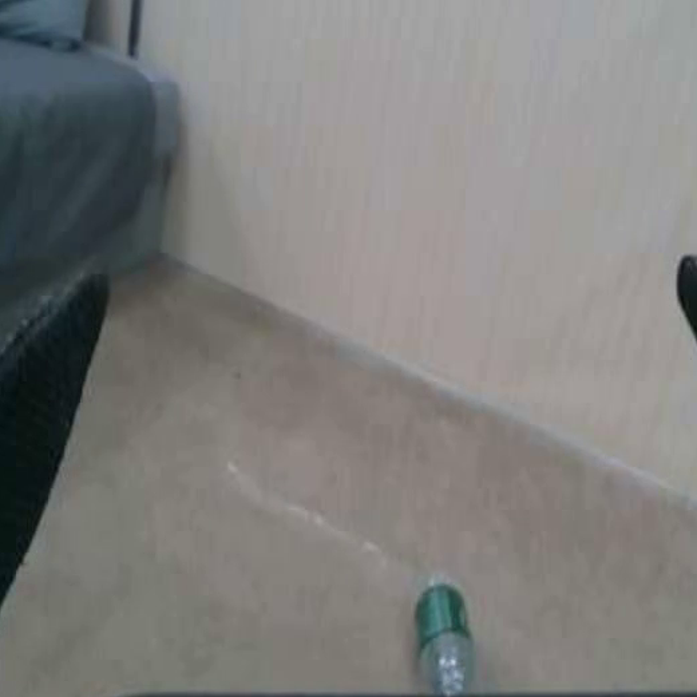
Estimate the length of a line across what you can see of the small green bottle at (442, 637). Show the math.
Actual span ≈ 5.3 cm
Edges: (416, 640), (471, 635)
Span in pixels = √((471 − 416)² + (640 − 635)²) = 55 px
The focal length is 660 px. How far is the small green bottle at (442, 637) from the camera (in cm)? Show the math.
Distance from the camera = focal length × actual span ÷ span in pixels = 660 × 5.3 ÷ 55 = 63.6 cm
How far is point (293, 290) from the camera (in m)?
1.276
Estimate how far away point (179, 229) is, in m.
1.349
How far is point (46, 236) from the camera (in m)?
0.942
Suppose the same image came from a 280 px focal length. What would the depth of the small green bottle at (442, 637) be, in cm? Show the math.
Distance from the camera = focal length × actual span ÷ span in pixels = 280 × 5.3 ÷ 55 = 27.0 cm
